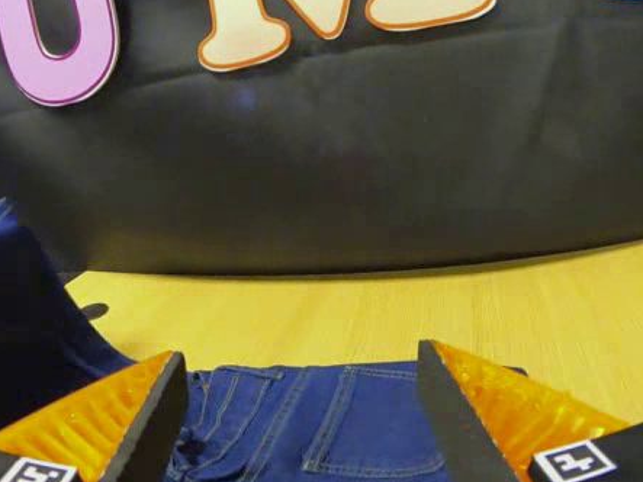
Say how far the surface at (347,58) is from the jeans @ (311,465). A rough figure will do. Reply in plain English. Approximately 18 inches.
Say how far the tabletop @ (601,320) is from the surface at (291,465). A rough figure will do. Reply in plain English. Approximately 14 inches.
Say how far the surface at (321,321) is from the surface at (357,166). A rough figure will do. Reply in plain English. Approximately 8 inches.
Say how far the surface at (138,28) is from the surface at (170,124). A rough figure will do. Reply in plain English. Approximately 6 inches.
